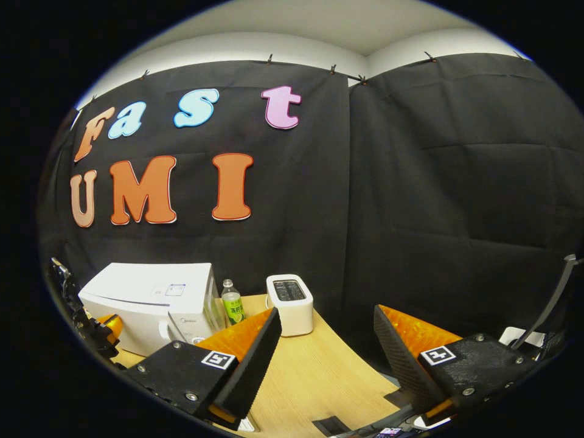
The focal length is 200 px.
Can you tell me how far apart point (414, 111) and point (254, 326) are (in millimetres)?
961

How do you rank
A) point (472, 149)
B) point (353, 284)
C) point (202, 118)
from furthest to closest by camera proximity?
1. point (353, 284)
2. point (202, 118)
3. point (472, 149)

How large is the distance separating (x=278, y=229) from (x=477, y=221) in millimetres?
807

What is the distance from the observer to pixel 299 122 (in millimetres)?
831

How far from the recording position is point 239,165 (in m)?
0.773

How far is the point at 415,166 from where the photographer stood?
65.0 centimetres

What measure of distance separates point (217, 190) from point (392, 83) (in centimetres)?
103.5

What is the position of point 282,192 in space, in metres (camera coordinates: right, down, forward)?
(-0.044, -0.133, 0.858)

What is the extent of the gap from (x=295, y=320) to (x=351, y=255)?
576 millimetres

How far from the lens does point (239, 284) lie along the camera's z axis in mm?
843

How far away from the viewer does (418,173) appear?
637mm

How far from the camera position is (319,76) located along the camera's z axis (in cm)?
81.3

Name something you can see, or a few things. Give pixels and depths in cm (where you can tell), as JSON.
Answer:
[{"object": "microwave", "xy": [148, 298]}, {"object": "toaster", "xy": [289, 295], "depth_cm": 56.2}, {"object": "table", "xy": [309, 377]}, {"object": "bottle", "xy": [231, 302], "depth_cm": 53.7}]

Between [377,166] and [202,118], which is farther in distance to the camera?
[377,166]

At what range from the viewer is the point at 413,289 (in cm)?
64.9

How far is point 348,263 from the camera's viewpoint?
100.9 cm

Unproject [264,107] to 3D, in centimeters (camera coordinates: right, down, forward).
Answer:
(-14.9, -57.6, 75.8)

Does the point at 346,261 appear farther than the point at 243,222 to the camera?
Yes
